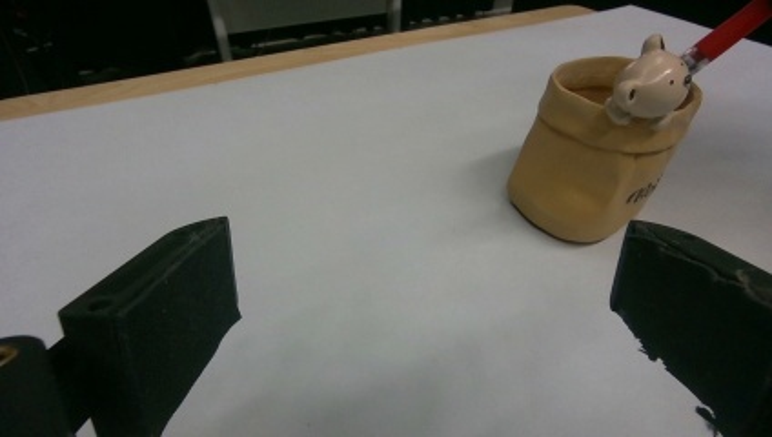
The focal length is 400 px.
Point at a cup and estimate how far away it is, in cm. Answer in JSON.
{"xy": [590, 172], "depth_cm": 19.4}
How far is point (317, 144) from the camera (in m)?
0.293
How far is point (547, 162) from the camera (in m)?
0.208
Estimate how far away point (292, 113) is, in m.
0.327
